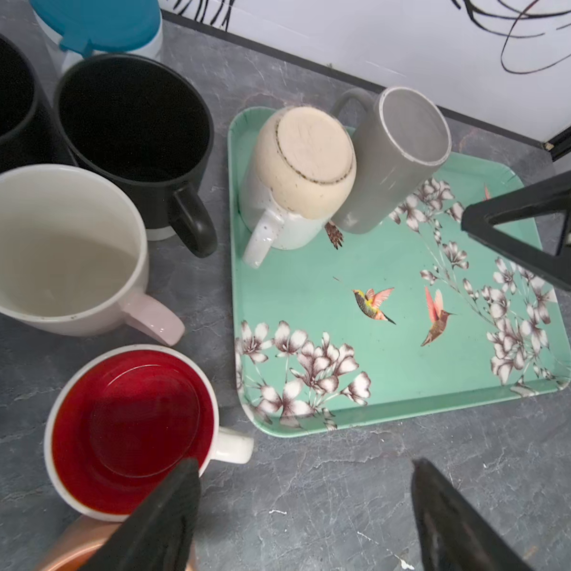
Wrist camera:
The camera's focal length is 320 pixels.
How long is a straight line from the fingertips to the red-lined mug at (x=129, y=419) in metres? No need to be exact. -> 0.19 metres
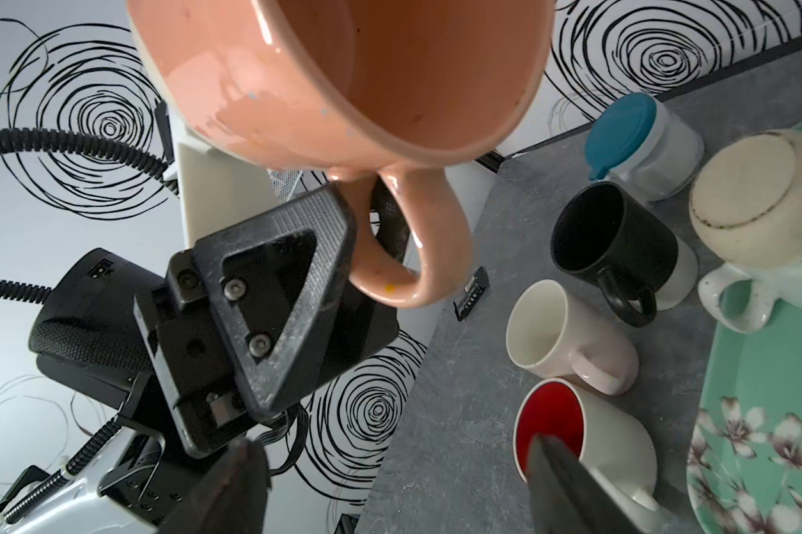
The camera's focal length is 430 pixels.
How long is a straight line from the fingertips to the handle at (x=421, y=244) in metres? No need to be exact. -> 0.05 metres
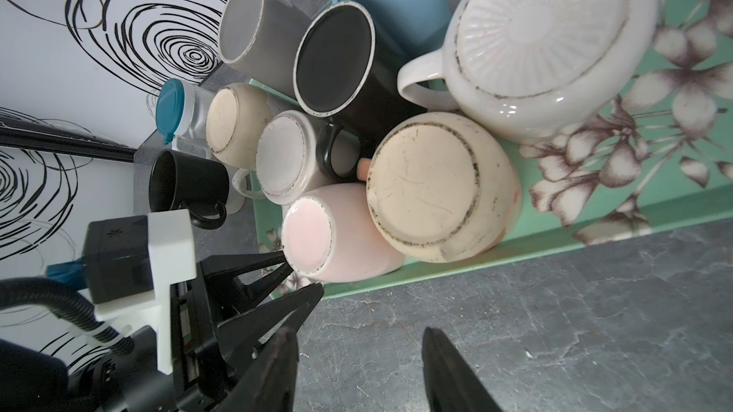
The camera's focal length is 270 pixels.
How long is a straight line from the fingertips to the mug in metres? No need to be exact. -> 0.09 metres
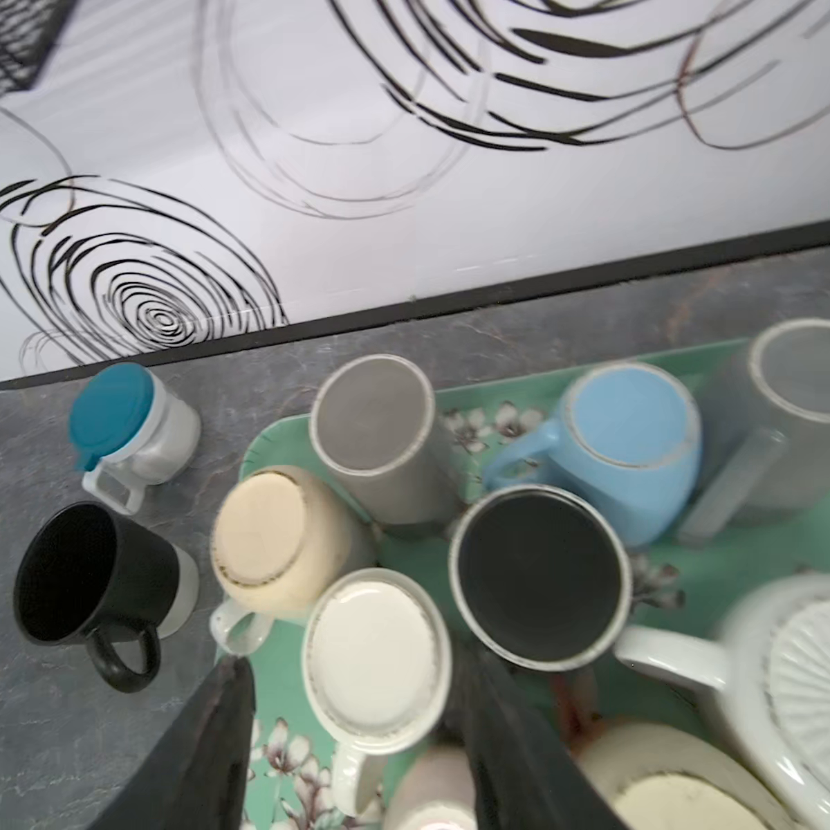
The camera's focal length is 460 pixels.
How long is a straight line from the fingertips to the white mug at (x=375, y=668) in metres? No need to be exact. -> 0.16 metres
